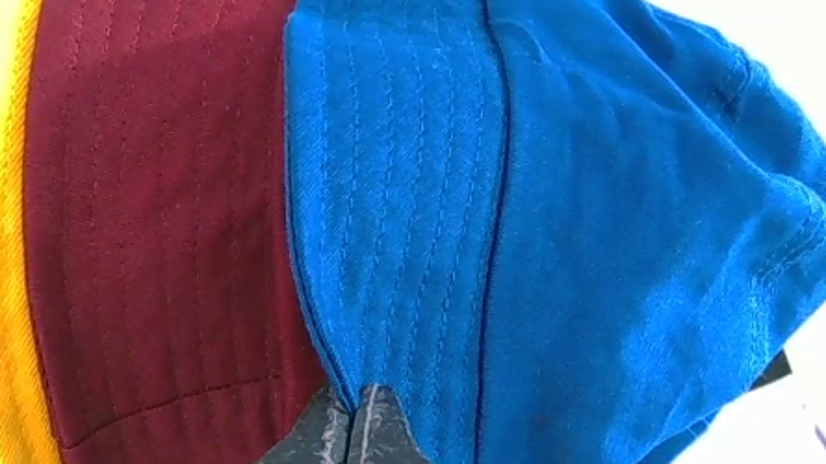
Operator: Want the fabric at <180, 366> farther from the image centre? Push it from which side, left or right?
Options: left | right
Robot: right
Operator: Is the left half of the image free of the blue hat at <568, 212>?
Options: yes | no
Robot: yes
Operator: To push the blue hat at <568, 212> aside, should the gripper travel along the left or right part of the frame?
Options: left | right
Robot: right
